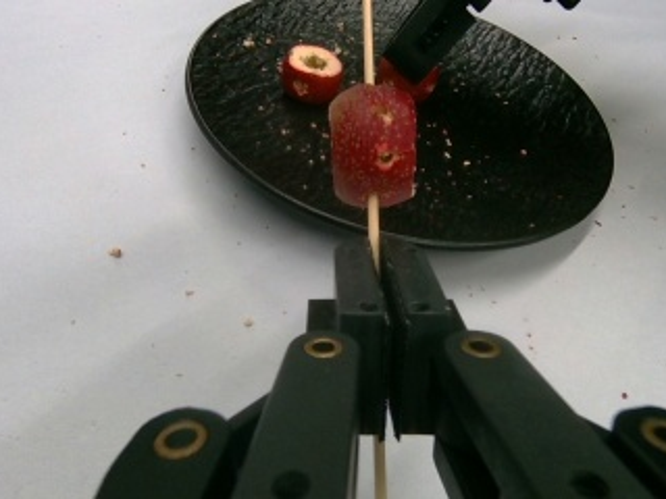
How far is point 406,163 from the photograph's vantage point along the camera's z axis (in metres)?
0.092

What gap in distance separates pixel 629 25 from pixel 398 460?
419 millimetres

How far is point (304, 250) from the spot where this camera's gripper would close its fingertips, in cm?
6.8

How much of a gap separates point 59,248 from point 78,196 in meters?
0.026

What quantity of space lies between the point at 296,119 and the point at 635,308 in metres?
0.168

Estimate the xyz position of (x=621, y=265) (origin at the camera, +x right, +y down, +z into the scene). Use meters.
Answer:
(0.128, 0.007, 0.201)

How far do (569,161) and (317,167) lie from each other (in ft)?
0.400

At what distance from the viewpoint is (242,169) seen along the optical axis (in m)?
0.168

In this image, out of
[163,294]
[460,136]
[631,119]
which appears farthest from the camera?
[631,119]

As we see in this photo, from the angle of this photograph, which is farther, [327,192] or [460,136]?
[460,136]

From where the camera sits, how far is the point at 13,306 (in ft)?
0.478

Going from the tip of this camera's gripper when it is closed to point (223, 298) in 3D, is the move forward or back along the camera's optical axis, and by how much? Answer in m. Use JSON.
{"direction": "forward", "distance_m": 0.046}

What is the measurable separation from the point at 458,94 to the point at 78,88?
197 millimetres

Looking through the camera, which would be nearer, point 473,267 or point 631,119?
point 473,267

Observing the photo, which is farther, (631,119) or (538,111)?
(631,119)

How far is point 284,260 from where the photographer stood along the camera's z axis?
17.4 cm

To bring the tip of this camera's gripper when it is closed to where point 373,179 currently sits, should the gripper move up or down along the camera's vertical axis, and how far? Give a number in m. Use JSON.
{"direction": "up", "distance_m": 0.022}

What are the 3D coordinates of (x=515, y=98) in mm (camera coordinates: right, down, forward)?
(101, -84, 251)

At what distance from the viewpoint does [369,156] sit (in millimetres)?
89

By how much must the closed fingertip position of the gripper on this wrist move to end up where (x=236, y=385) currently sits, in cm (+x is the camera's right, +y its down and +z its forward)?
(-3.9, 3.5, 2.8)

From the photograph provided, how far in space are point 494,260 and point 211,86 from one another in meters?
0.146

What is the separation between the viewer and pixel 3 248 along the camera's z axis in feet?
0.519

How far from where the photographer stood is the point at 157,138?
8.08 inches

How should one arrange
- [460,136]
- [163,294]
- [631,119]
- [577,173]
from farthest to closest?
[631,119], [460,136], [577,173], [163,294]

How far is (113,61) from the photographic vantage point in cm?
23.8

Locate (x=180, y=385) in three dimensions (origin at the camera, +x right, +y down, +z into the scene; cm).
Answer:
(-4.7, 4.2, 13.8)

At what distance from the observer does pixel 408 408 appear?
0.249 feet
